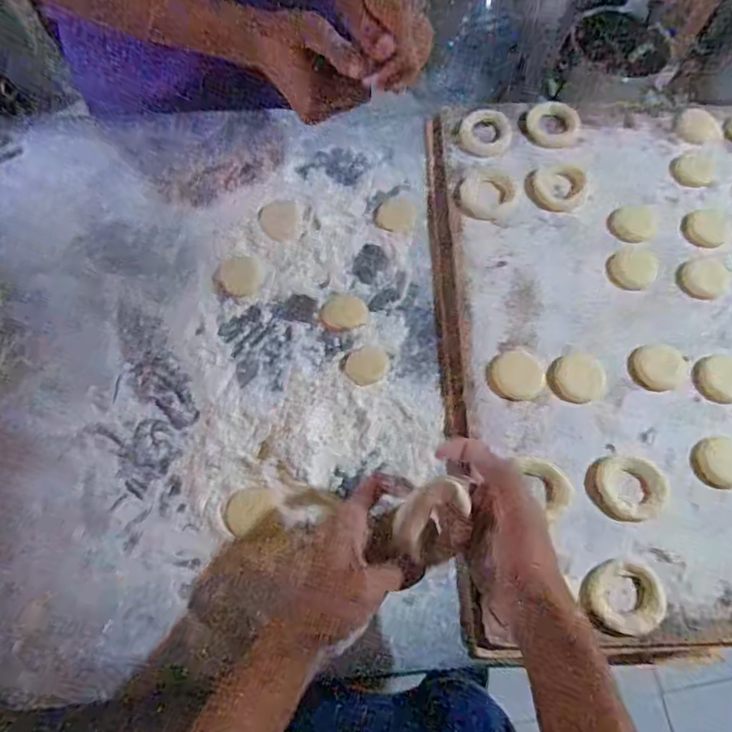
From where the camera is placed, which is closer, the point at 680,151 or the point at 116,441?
the point at 116,441

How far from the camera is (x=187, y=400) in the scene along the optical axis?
0.554 meters

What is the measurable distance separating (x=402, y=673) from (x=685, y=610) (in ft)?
0.814

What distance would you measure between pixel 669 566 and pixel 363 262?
0.423 metres

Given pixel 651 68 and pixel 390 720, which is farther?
pixel 651 68

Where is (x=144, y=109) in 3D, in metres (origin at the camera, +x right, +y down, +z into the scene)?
(-0.271, -0.313, 0.671)

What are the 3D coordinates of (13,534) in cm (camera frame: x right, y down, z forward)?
(-32.4, 15.5, 50.5)

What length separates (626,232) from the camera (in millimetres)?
619

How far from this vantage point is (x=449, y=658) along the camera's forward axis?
474 millimetres

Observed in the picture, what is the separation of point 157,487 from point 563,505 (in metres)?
0.380

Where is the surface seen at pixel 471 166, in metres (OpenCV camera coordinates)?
(0.124, -0.234, 0.647)

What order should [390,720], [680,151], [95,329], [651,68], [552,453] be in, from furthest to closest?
[651,68], [680,151], [95,329], [552,453], [390,720]

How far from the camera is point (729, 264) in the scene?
610mm

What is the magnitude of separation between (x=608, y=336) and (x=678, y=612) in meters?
0.262

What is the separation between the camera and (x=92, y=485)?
52.1cm

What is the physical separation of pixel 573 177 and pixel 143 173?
509mm

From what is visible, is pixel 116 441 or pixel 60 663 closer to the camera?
pixel 60 663

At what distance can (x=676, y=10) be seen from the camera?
5.248 feet

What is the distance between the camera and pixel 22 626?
1.576ft

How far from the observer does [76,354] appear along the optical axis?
22.70 inches

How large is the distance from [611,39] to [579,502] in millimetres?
1728

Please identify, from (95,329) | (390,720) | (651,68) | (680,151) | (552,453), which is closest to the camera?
(390,720)

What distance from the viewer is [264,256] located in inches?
24.28
